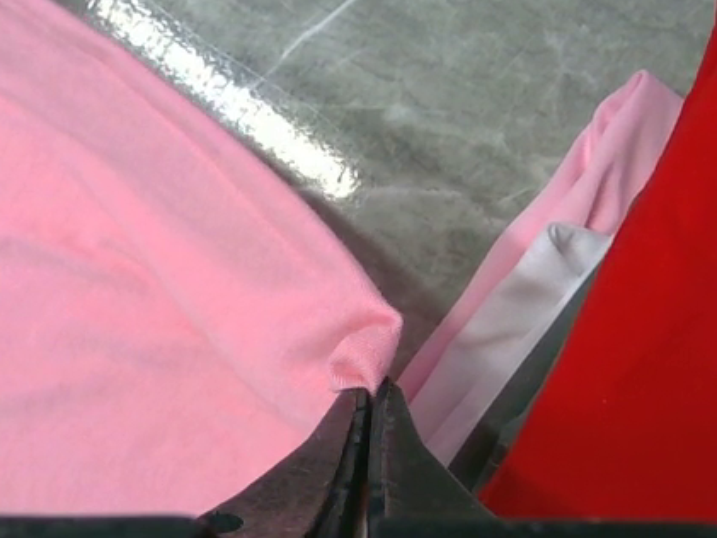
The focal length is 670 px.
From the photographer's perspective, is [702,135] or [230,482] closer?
[702,135]

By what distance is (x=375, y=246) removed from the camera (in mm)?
236

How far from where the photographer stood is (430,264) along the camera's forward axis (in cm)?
23.2

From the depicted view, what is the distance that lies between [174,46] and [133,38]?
0.016 m

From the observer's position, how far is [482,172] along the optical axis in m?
0.230

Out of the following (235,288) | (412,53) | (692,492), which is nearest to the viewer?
(692,492)

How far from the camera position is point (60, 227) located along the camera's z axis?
254mm

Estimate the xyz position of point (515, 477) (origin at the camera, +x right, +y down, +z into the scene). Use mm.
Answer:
(35, 46, 145)

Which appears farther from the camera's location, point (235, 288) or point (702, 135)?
point (235, 288)

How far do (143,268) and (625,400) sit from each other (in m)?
0.173

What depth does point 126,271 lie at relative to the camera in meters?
0.249

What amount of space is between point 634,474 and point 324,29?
0.178m

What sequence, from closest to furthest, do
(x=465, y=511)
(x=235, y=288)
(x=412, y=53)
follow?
1. (x=465, y=511)
2. (x=235, y=288)
3. (x=412, y=53)

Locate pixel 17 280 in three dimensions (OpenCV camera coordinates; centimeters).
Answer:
(-12.7, 0.4, 25.6)

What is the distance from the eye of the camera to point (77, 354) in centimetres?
25.1

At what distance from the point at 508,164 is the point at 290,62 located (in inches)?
3.34

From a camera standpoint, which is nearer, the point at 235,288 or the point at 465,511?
the point at 465,511

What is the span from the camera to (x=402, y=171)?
0.771 ft

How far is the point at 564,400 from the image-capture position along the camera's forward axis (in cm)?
14.6

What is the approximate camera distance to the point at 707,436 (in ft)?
0.471

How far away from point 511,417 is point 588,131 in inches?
4.01

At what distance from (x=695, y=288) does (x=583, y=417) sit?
0.130ft

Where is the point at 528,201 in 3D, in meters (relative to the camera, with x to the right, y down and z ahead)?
(0.058, -0.023, 0.228)
